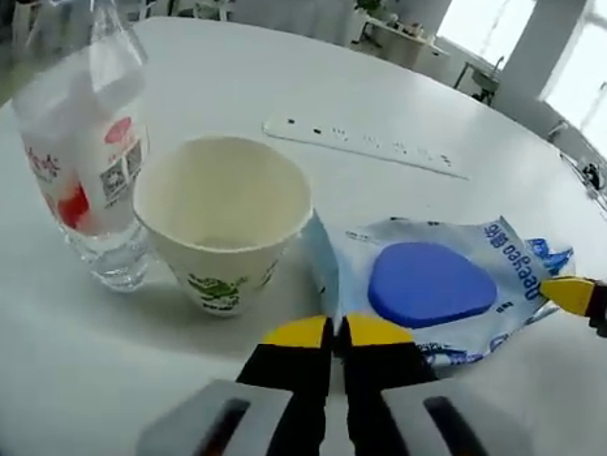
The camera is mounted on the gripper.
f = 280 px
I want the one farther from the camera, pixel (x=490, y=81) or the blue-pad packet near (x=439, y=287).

pixel (x=490, y=81)

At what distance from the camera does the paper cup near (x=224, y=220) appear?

about 151 mm

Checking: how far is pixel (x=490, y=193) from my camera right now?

about 333 mm

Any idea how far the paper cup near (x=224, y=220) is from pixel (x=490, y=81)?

about 2777 mm

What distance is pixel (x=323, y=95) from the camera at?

about 387 mm

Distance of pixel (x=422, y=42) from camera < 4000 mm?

yes

